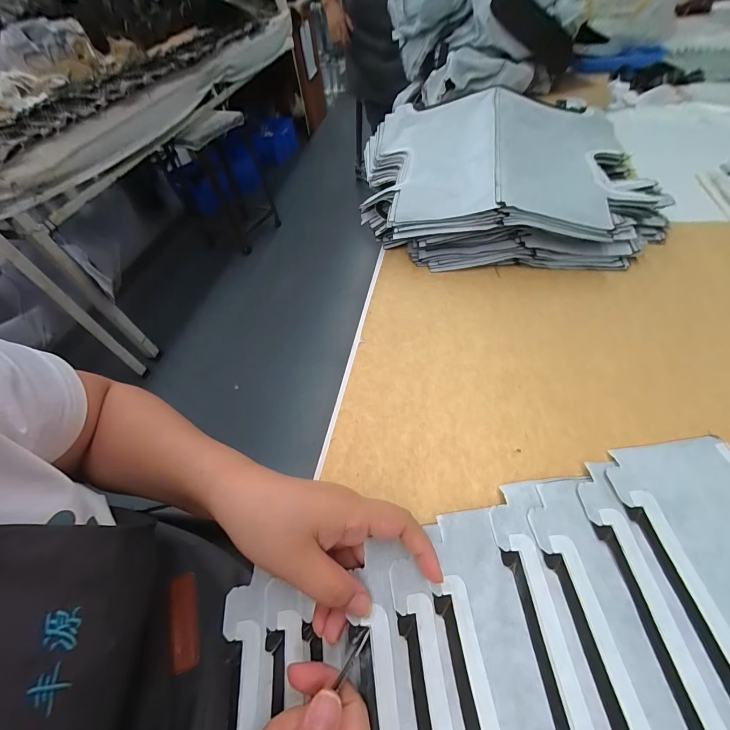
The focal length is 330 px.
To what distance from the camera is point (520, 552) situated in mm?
227

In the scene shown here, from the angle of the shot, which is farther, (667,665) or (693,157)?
(693,157)

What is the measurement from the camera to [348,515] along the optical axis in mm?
196

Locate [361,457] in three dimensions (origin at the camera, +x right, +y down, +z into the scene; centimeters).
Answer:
(-0.3, 8.0, 28.3)

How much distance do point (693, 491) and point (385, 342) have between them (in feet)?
0.907

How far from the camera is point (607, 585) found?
0.708ft

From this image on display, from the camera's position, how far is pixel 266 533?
191 mm

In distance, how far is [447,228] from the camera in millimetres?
393

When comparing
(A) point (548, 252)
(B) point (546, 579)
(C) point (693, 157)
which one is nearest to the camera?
(B) point (546, 579)

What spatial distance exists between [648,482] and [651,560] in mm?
55

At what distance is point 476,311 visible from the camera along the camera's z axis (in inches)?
14.73

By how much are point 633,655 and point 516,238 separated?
1.284ft

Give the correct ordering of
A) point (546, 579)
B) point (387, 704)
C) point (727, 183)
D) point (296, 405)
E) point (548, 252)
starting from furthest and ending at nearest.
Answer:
point (296, 405), point (727, 183), point (548, 252), point (546, 579), point (387, 704)

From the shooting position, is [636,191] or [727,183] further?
[727,183]

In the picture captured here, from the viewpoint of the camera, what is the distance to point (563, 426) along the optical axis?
293 mm

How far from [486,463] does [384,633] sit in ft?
0.468

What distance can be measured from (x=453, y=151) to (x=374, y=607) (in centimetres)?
52.4

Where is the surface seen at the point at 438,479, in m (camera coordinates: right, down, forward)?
(0.060, 0.094, 0.269)

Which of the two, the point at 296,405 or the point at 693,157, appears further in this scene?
the point at 296,405

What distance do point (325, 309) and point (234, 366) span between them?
788mm

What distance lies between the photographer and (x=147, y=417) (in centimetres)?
28.7

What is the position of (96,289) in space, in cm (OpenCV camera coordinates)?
(-91.0, -25.6, 111.1)

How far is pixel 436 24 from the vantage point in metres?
0.736
